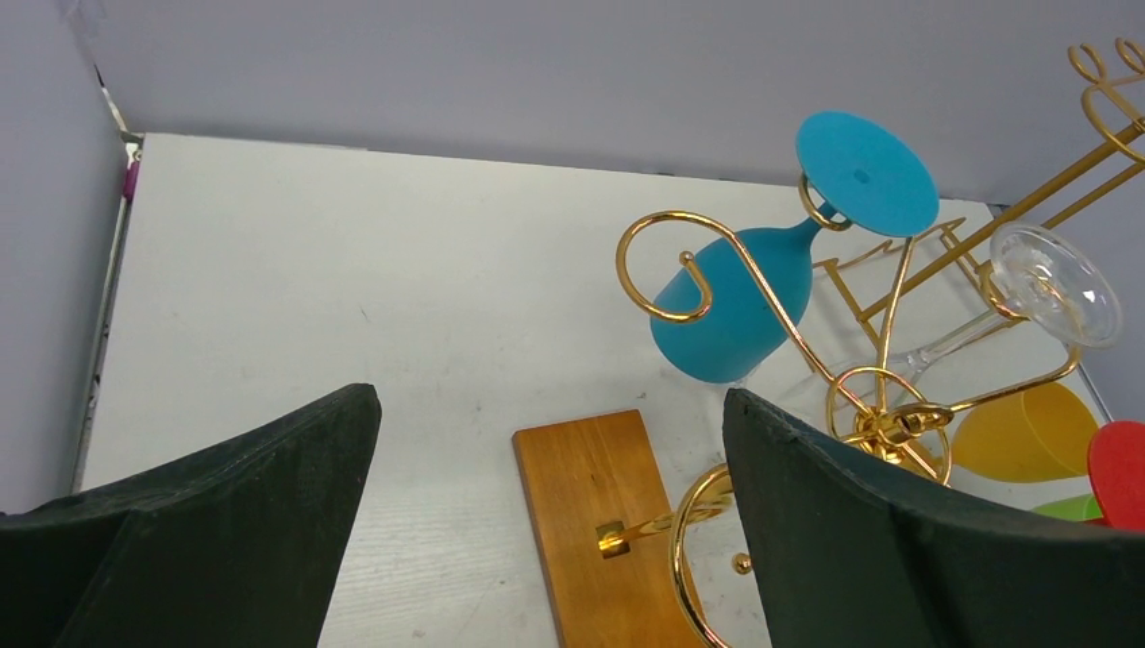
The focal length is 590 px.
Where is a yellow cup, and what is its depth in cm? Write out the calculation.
Position in the image: (1024, 435)
Edge pixels: (1017, 393), (1030, 482)
Apparent span = √((1030 - 1017)² + (482 - 393)²) = 90 px
True span ≈ 7.9 cm
Depth = focal length × true span / apparent span = 590 × 7.9 / 90 = 51.8 cm
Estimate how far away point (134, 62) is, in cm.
48.2
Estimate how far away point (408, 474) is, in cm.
47.7
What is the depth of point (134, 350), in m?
0.458
